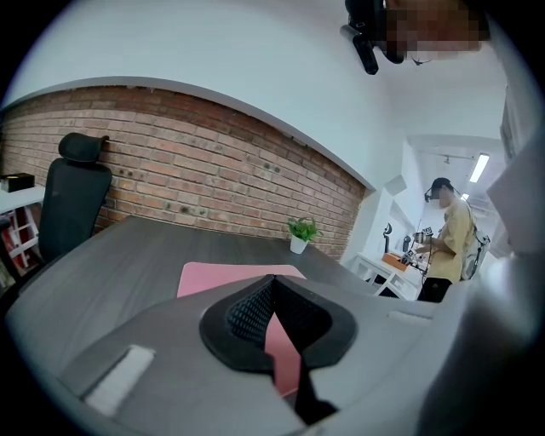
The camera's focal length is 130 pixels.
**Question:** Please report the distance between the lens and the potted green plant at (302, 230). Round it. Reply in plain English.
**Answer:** From where the picture was taken, the potted green plant at (302, 230) is about 74 cm away.

